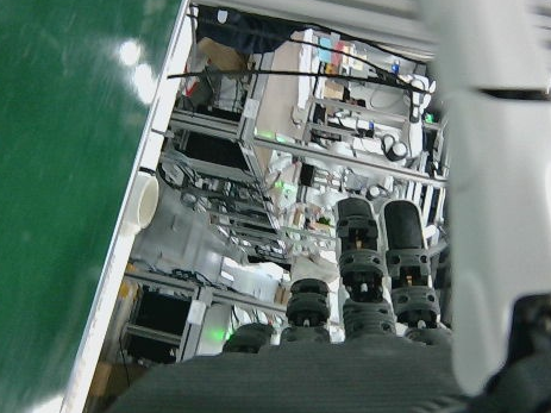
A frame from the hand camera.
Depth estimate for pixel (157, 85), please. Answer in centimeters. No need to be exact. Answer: 31 centimeters
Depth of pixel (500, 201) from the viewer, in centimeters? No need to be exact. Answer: 11 centimeters
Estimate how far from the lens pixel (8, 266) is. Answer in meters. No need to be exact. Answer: 0.21 meters
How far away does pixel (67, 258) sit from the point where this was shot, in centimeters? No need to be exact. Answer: 26 centimeters
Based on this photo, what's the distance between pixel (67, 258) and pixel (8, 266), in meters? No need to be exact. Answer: 0.04 meters
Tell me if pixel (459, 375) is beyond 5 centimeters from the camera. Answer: yep
